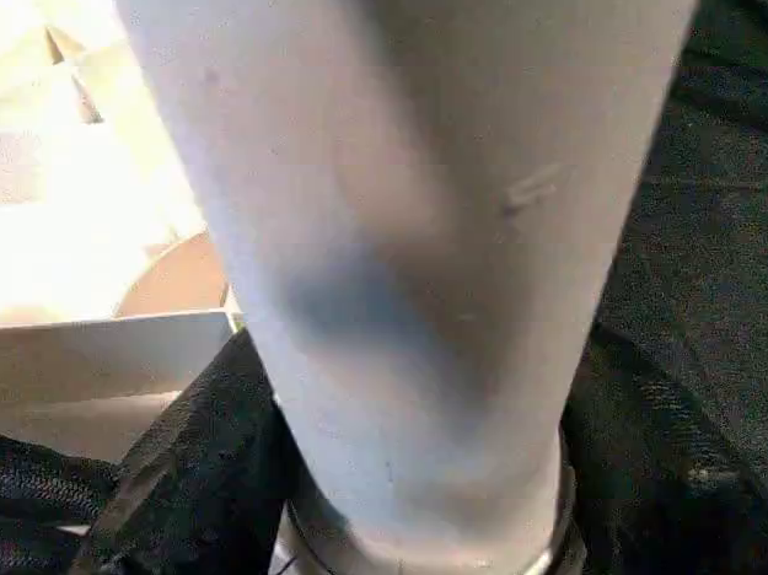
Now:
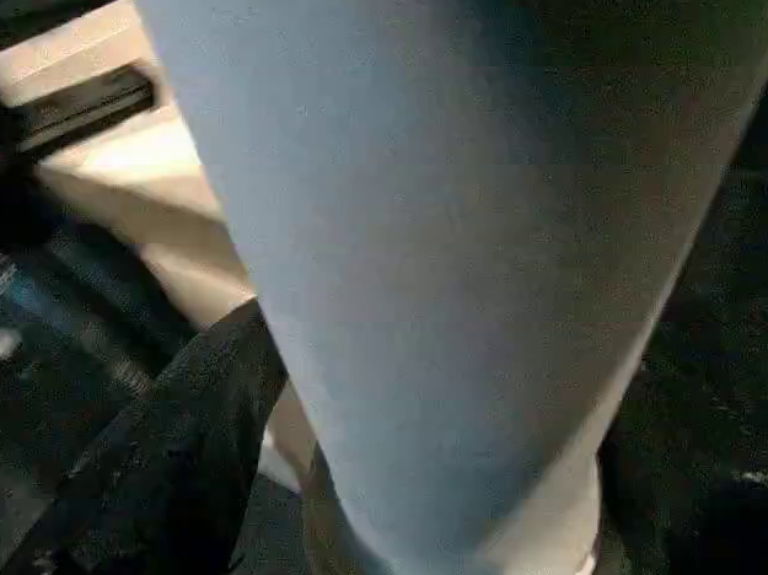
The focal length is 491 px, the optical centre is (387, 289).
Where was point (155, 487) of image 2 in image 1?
on the gripper
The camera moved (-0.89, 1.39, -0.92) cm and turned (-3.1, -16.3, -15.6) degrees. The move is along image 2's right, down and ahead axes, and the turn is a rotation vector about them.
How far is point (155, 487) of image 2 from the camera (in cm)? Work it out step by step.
Same point in image 1: it moves with the camera, so can't triangulate
Depth: about 6.3 cm
